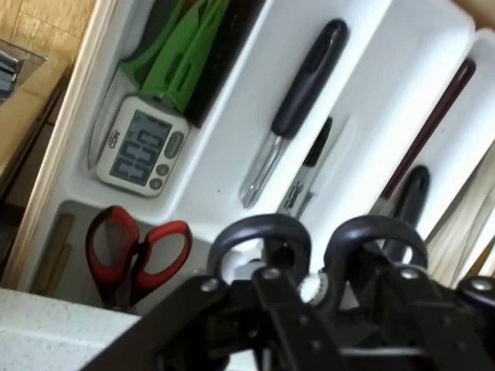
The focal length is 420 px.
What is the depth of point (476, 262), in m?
0.52
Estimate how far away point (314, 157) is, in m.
0.42
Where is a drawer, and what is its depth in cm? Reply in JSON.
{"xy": [413, 38], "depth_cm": 40.2}
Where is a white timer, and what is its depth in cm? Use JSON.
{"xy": [149, 130], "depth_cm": 36.4}
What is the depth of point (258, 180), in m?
0.42
